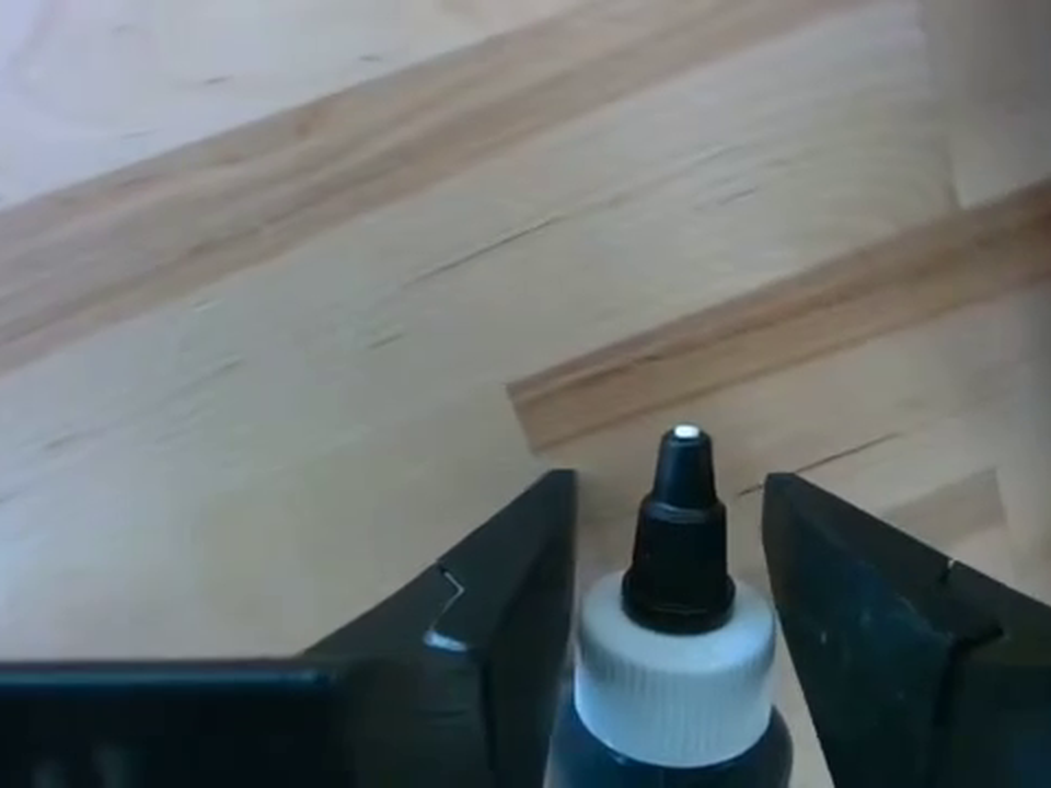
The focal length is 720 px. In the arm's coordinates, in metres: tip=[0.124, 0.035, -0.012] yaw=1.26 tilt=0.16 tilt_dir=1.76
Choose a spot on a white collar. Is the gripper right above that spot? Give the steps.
White collar: pixel (675, 655)
Spot straight below the gripper: (687, 513)
Offset right in the picture: about -0.008 m
Offset up in the picture: about -0.006 m
Picture right, in the arm's axes = (cos(yaw), sin(yaw)) = (cos(1.26), sin(1.26)) = (0.306, 0.952)
Picture up, in the arm's axes = (-sin(yaw), cos(yaw)) = (-0.952, 0.306)
Move = offset right * picture right + offset up * picture up = -0.008 * (0.306, 0.952) + (-0.006) * (-0.952, 0.306) = (0.003, -0.009) m
Goal = tip + move = (0.124, 0.035) + (0.003, -0.009) = (0.127, 0.026) m
Distance to move = sqrt(0.003^2 + (-0.009)^2) = 0.009 m
Lined up (within 0.02 m)? 0.009 < 0.02, so yes
